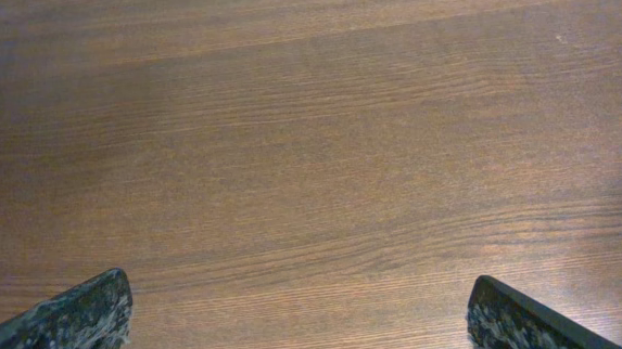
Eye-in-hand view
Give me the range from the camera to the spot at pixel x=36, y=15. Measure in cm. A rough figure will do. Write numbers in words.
Forty-five centimetres.
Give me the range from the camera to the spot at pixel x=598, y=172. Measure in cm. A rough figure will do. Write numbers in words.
Thirty-six centimetres.
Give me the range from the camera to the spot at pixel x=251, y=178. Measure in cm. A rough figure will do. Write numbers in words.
Thirty-eight centimetres.
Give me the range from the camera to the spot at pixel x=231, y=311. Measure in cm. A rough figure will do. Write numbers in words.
Thirty-four centimetres.
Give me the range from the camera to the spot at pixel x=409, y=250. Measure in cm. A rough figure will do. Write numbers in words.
Thirty-five centimetres.
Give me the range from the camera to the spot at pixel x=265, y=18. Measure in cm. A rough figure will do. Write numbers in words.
Forty-three centimetres.
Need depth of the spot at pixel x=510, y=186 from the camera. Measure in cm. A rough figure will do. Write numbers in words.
Thirty-six centimetres.
